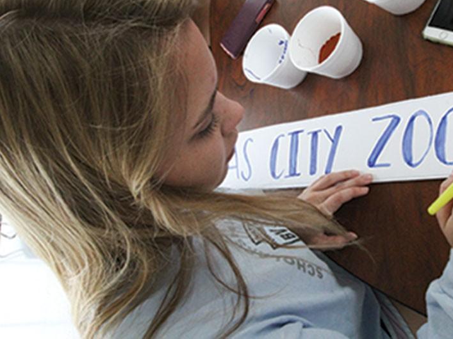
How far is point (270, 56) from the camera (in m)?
0.673
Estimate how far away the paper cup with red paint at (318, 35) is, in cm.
59.6
